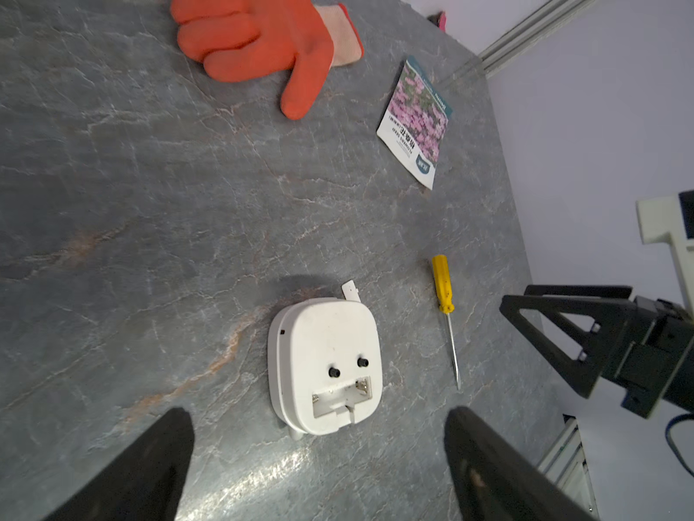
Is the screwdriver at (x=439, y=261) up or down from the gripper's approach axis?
Down.
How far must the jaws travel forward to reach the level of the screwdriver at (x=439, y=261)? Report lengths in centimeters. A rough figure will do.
26 cm.
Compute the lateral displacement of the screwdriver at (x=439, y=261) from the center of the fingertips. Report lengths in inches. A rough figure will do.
6 in to the right.
